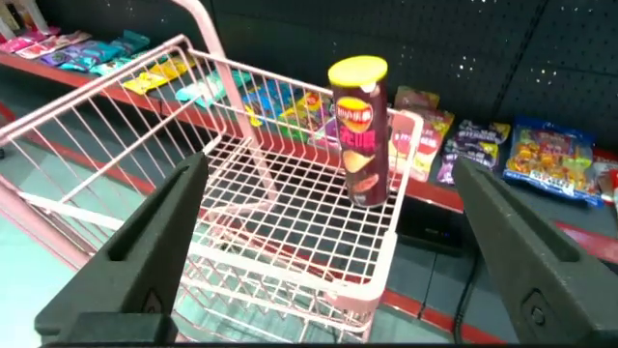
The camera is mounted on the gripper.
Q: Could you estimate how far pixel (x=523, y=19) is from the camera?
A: 64.8 cm
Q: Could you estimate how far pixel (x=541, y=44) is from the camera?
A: 66.2 cm
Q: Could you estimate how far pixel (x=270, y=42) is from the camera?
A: 93.8 cm
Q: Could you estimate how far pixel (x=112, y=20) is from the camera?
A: 124.8 cm
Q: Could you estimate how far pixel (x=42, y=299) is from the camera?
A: 114.3 cm
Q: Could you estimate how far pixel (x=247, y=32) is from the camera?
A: 95.2 cm
